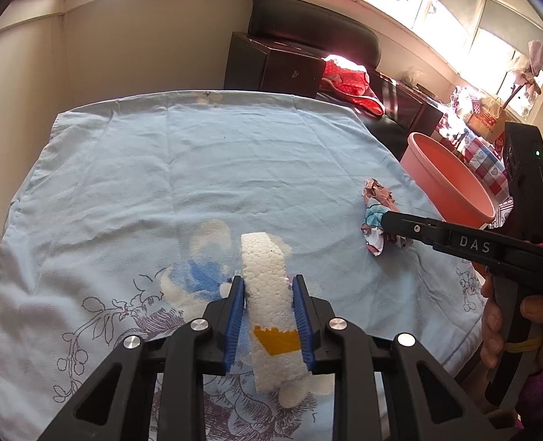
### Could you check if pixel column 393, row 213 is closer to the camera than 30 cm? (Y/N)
Y

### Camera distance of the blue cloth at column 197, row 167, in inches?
approx. 8.4 in

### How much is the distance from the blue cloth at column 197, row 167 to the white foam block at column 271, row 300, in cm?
approx. 15.4 cm

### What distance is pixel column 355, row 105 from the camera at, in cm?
approx. 85.5 cm

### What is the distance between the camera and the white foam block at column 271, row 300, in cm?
approx. 11.5 cm

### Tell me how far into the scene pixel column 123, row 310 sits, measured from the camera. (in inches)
approx. 4.4 in

